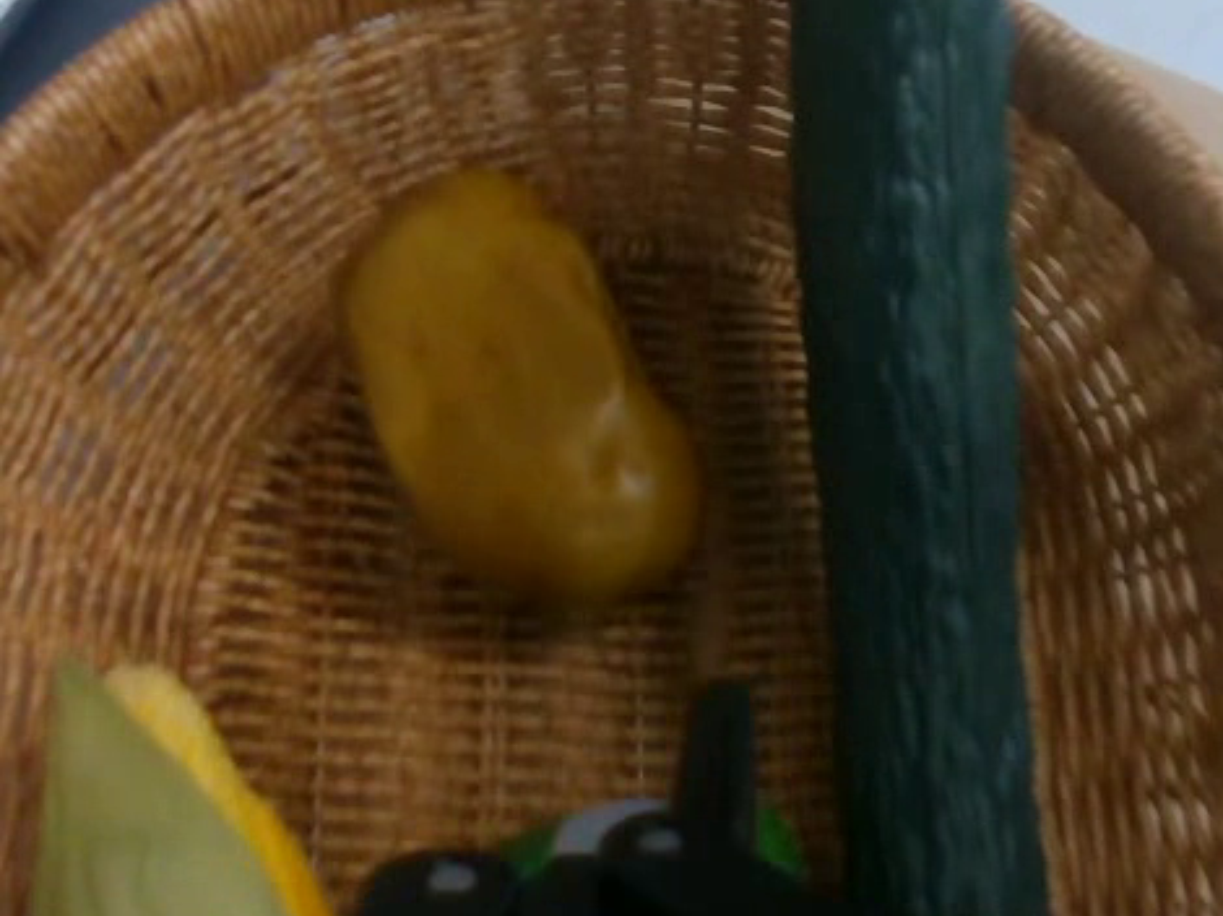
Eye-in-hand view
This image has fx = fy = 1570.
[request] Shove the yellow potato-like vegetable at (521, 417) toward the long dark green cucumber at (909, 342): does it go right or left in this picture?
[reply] right
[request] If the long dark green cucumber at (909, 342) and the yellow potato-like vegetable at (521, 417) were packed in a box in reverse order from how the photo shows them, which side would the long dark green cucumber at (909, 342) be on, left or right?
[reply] left
